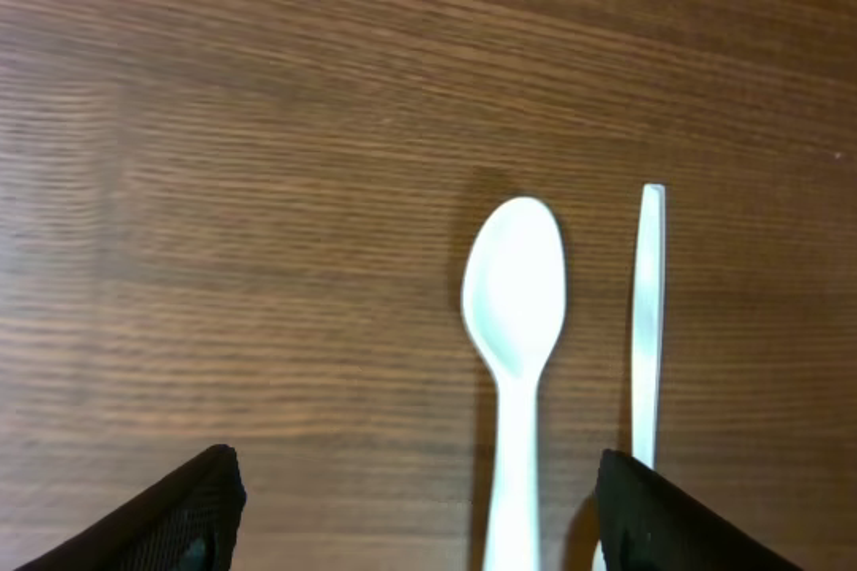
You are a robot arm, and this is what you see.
Is the pale handle @ 511,538 still farther away than 3 centimetres along the line the tool tip is pointing? (yes/no)
Yes
What lateral offset separates the pale handle @ 511,538 from the gripper's fingertips (cm)?
Right: 3.0 centimetres
